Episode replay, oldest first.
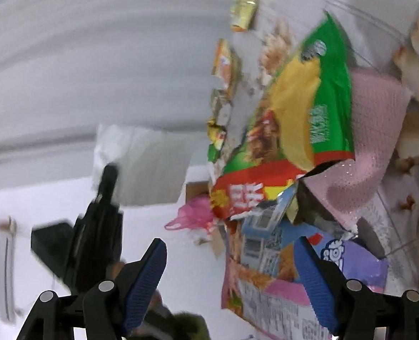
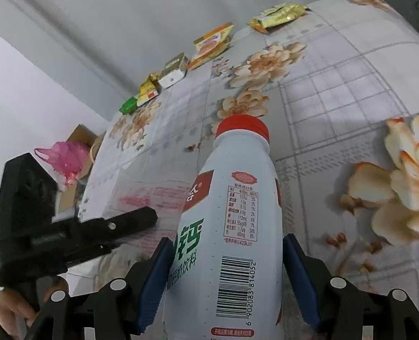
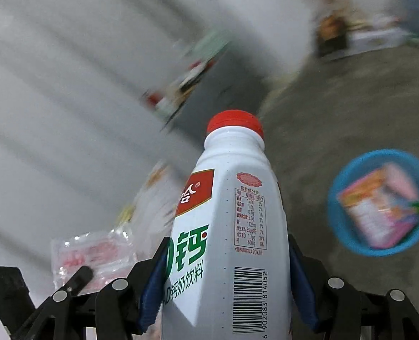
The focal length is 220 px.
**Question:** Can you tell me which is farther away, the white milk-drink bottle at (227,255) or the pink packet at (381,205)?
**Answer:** The pink packet

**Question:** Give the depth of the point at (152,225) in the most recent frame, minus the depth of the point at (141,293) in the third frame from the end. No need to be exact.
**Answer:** 439 mm

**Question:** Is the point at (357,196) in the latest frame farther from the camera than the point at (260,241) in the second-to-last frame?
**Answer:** Yep

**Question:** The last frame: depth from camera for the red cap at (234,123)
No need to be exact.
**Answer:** Approximately 138 mm

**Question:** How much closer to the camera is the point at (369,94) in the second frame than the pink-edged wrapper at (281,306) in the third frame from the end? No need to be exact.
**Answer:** 29 mm

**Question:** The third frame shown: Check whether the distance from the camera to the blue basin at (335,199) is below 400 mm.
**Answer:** Nope

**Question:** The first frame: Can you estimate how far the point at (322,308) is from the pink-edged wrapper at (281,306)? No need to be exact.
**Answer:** Approximately 127 mm

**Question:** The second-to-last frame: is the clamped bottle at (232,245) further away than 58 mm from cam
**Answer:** Yep

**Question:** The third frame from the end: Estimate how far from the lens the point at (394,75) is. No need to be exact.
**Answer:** Approximately 90 mm

